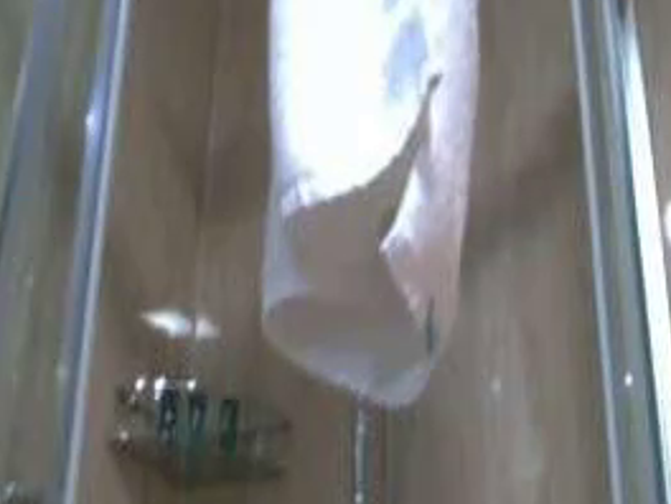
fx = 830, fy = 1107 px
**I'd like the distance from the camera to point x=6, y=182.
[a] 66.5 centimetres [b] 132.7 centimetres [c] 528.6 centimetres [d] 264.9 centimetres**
a

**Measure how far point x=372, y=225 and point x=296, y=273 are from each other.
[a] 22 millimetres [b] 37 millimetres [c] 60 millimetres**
c

